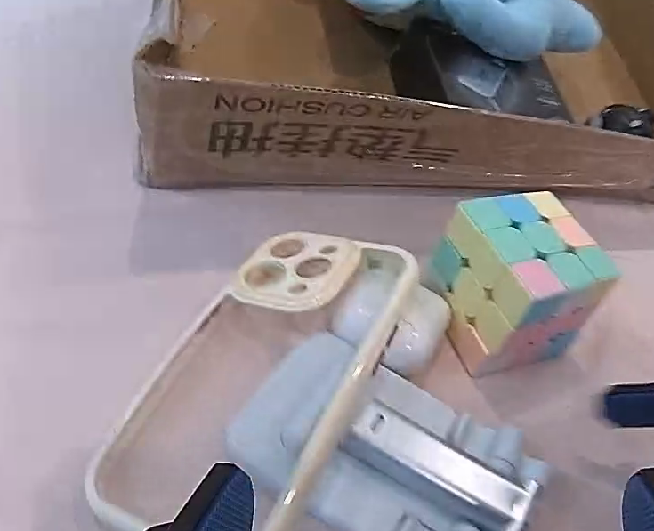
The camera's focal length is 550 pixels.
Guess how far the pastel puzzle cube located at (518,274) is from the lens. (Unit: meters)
0.214 m
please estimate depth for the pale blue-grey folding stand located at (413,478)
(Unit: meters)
0.184 m
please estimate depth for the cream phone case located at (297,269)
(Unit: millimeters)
251 mm
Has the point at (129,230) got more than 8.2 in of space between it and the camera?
yes
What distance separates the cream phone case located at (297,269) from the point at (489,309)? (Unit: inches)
3.4 in
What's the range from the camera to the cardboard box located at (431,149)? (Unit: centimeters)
30.0 cm
